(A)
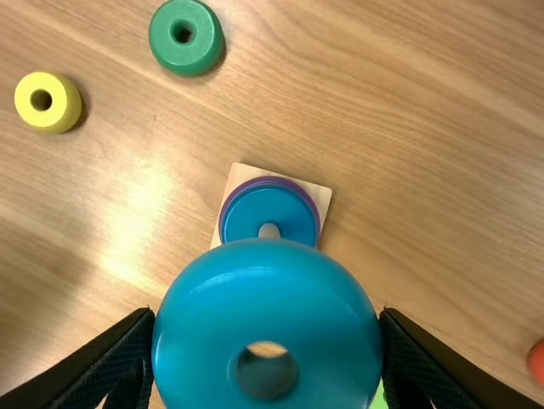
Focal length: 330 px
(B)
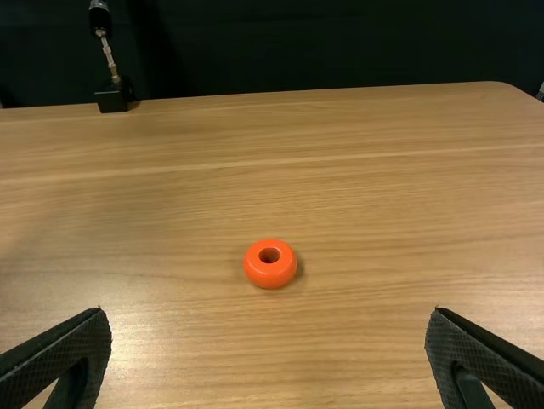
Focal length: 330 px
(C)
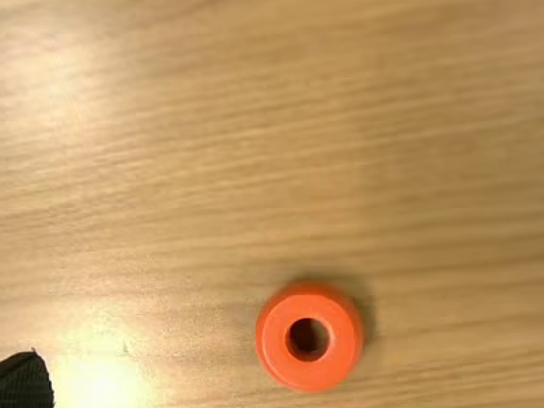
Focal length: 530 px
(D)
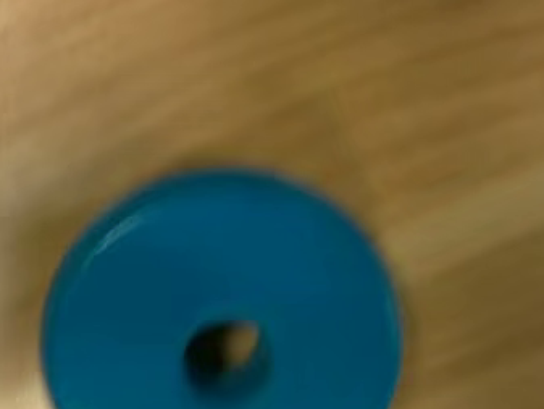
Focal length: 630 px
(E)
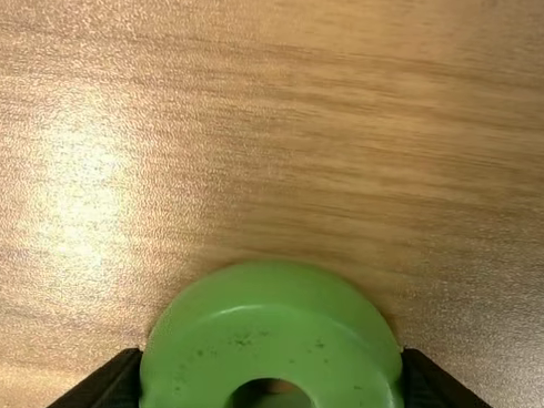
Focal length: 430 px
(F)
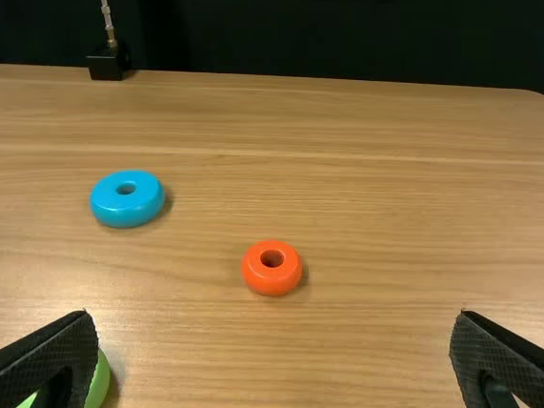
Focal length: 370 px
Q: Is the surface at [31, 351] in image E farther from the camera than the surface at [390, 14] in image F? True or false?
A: False.
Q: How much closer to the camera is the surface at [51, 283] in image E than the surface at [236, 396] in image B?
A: 10.9 centimetres.
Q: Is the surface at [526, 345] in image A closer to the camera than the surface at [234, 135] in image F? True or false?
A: True.
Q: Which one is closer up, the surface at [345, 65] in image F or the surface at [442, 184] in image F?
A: The surface at [442, 184] in image F.
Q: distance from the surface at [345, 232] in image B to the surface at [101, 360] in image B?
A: About 25.3 centimetres.
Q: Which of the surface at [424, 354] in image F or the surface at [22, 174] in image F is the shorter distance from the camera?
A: The surface at [424, 354] in image F.
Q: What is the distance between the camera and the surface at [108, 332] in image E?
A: About 9.9 centimetres.
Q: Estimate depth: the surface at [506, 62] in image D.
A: About 13.0 centimetres.
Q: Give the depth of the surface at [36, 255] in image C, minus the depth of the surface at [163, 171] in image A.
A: -4.0 centimetres.
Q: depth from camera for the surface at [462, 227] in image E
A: About 9.0 centimetres.
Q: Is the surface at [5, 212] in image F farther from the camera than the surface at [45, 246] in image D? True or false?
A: True.
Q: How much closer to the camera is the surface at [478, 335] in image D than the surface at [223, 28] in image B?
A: 49.9 centimetres.
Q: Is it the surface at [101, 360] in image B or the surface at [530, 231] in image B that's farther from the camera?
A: The surface at [530, 231] in image B.
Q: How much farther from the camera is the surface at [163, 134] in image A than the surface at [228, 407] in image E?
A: 19.5 centimetres.
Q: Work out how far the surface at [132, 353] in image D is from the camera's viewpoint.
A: About 10.8 centimetres.
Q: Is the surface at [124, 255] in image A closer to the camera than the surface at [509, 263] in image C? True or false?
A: False.
